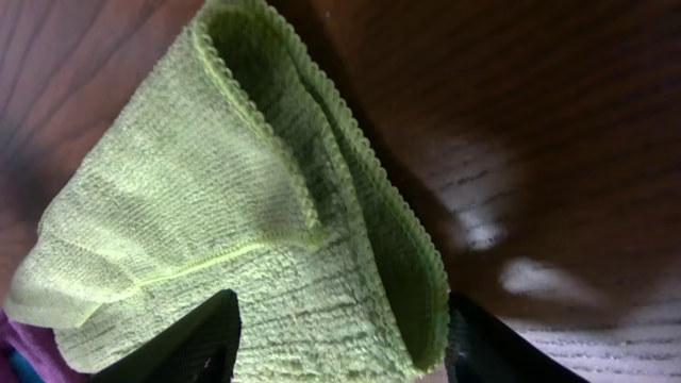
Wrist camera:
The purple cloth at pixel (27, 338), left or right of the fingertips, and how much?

left: 33.5 cm

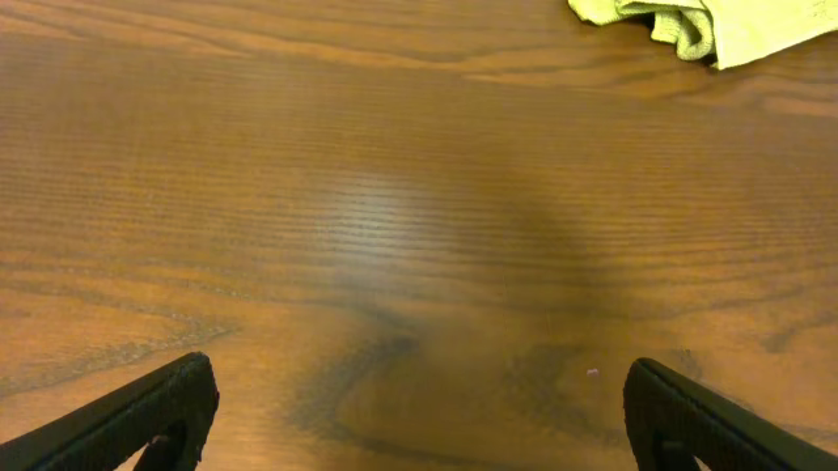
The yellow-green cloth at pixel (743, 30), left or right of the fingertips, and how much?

right: 24.0 cm

